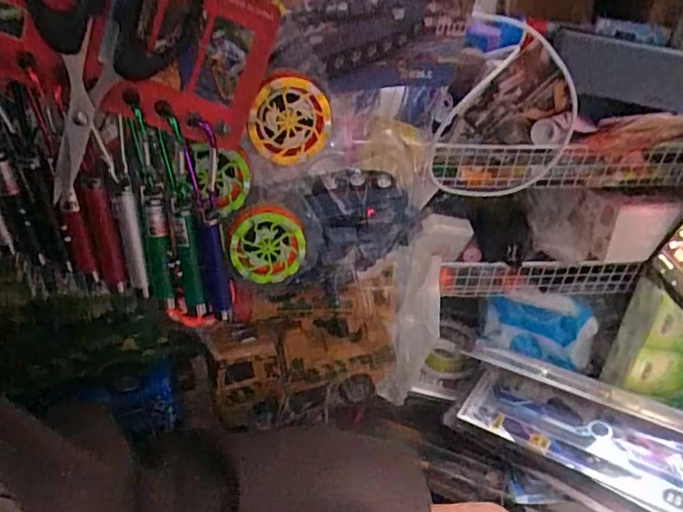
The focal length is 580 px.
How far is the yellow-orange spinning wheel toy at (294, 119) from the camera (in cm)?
28.5
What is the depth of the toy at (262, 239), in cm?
32.4
